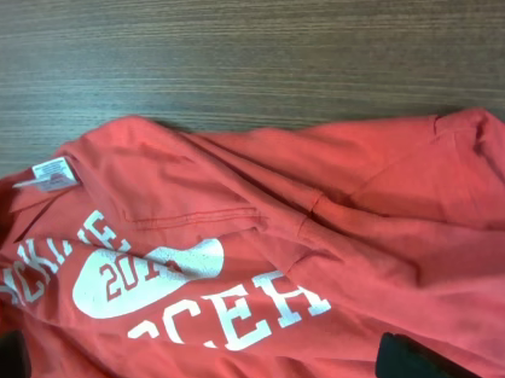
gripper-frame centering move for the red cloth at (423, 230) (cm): right 13.0, then down 4.2
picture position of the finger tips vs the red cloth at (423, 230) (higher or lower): lower
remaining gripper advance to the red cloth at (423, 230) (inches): 5.6
